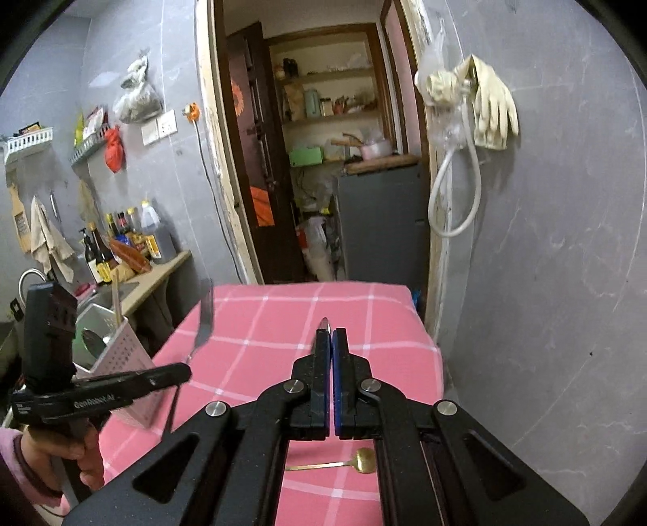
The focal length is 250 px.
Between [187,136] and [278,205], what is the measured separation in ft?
3.015

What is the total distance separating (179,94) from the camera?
0.576 metres

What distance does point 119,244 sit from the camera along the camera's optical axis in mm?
648

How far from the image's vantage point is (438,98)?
19.25 inches

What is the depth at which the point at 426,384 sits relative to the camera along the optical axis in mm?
269

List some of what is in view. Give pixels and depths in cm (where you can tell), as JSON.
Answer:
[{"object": "small gold spoon", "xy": [356, 461], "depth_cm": 19.8}, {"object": "perforated white utensil holder", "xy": [117, 356]}, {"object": "pink checked desk", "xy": [283, 324], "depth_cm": 42.1}]

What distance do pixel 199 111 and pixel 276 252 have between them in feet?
3.547

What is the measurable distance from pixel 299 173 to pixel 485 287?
168.0 centimetres

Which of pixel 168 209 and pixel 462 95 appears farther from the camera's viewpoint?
pixel 168 209

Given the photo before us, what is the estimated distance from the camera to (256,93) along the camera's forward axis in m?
1.213

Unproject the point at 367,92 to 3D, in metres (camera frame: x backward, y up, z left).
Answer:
(-1.576, 1.434, -0.336)

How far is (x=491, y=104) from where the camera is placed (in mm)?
358

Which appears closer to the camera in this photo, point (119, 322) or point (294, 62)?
point (119, 322)

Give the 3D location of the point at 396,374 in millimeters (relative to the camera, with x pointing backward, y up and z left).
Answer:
(-292, -131, -91)

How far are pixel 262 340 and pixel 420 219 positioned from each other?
1.005 m

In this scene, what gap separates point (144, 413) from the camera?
0.252m

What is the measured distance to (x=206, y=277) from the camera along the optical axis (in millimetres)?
927

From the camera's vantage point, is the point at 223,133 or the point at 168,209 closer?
the point at 223,133
